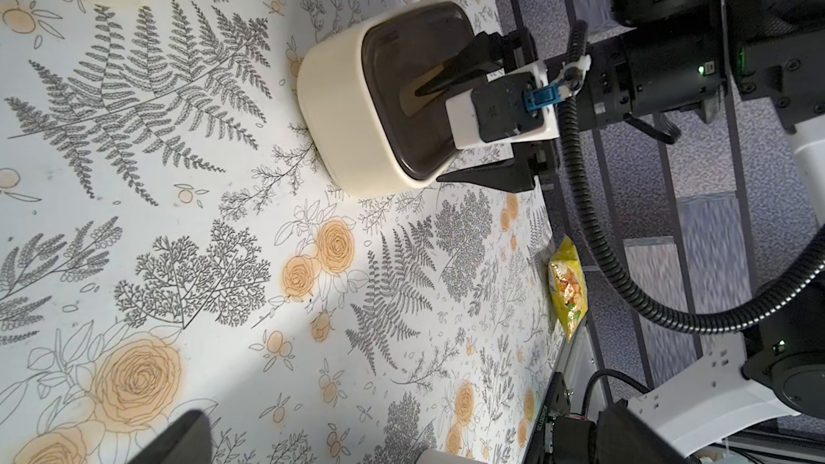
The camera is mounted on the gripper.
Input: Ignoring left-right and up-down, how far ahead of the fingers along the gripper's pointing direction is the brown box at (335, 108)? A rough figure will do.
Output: 0.21 metres more.
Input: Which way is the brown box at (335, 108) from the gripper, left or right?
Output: Left!
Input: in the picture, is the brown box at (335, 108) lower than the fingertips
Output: No.
